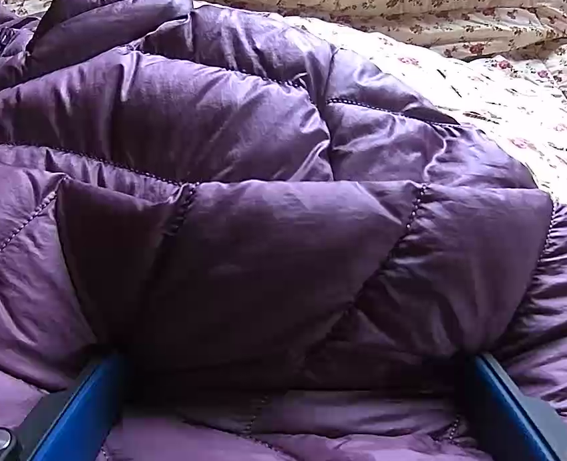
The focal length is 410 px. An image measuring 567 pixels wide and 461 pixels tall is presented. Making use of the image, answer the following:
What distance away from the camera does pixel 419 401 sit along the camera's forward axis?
95mm

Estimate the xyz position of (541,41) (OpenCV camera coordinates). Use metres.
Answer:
(0.521, -0.392, 0.649)

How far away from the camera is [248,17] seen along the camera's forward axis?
0.567 ft

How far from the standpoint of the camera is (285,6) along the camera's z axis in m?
0.621

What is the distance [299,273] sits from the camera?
0.296 ft

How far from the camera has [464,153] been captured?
15.3 cm

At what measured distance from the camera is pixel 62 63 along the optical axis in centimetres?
14.3

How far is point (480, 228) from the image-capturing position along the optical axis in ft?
0.311

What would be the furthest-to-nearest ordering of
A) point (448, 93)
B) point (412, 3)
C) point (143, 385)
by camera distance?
point (412, 3) → point (448, 93) → point (143, 385)

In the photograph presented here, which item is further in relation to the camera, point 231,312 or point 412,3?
point 412,3

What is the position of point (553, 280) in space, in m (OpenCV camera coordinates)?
(0.076, 0.013, 0.096)

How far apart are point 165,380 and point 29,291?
0.043m

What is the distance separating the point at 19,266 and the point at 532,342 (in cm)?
13.7

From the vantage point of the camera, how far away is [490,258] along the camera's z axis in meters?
0.094

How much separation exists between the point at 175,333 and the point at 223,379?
0.055 ft

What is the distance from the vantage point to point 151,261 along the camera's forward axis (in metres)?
0.092

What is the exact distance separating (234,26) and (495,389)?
167 millimetres

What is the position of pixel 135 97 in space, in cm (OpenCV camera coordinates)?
(-5.2, -4.7, 13.2)

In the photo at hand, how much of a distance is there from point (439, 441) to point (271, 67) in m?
0.144

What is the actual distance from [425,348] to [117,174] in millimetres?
103

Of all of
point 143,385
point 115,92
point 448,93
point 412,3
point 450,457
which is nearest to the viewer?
point 450,457

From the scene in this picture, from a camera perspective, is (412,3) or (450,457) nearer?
(450,457)

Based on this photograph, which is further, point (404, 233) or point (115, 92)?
point (115, 92)
